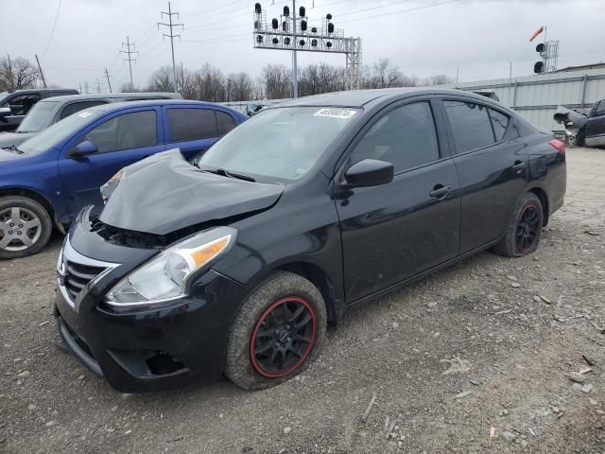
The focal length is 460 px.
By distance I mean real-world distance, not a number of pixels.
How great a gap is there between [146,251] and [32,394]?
1217 millimetres

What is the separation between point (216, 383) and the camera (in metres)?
2.78

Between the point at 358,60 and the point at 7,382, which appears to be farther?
the point at 358,60

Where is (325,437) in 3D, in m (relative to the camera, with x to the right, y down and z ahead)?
(0.12, 1.07, 2.33)

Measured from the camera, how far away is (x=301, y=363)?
282 cm

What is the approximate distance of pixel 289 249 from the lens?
8.54 ft

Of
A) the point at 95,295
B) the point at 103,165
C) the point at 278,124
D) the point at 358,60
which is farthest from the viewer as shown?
the point at 358,60

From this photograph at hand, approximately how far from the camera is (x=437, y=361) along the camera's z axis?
2.94 metres

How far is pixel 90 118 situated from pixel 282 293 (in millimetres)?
4233

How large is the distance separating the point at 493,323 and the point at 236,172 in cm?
217

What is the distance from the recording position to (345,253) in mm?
2904

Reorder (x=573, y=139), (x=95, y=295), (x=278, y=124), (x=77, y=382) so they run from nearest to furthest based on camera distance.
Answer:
(x=95, y=295) → (x=77, y=382) → (x=278, y=124) → (x=573, y=139)

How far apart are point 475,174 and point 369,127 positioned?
1174 mm

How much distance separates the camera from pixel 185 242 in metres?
2.39

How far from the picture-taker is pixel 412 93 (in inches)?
140

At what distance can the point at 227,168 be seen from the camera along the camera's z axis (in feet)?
10.8

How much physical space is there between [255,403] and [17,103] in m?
12.6

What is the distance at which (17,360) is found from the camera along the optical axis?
10.0 ft

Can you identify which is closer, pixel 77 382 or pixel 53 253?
pixel 77 382

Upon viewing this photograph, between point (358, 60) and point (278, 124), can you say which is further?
point (358, 60)

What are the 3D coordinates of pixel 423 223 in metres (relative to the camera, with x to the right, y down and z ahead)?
(0.89, -0.02, 3.36)

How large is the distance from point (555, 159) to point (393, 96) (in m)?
2.22

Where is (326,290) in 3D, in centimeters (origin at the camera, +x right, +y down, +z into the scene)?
(15, 41, 292)
